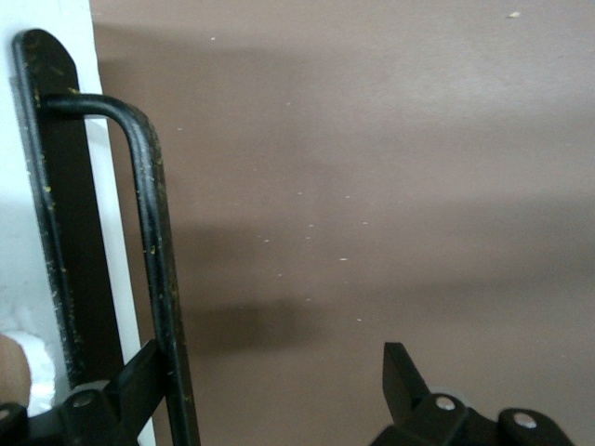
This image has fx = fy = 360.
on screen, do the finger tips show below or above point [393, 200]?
The finger tips appear below point [393, 200] in the photo.
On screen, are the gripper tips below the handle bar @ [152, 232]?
Yes.
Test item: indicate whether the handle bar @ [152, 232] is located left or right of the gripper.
I'm going with left.
